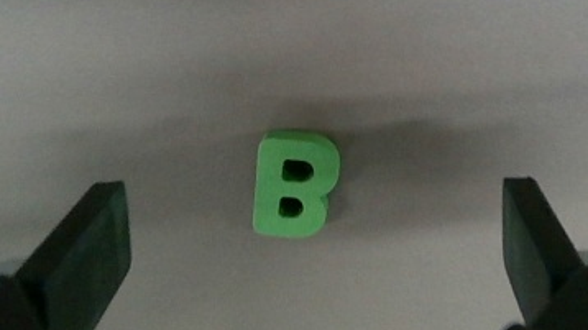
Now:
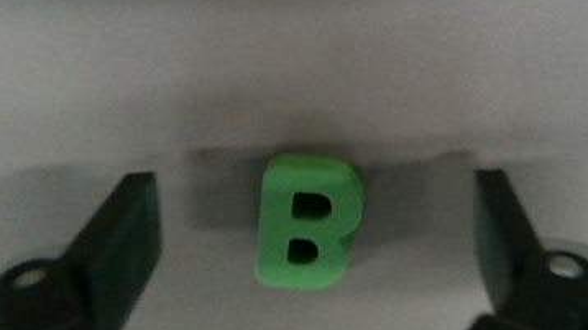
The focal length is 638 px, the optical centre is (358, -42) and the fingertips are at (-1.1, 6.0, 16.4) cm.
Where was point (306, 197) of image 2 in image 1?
[293, 163]
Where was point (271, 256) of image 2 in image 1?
[265, 210]
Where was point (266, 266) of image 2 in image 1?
[261, 218]
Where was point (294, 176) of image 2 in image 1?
[283, 146]
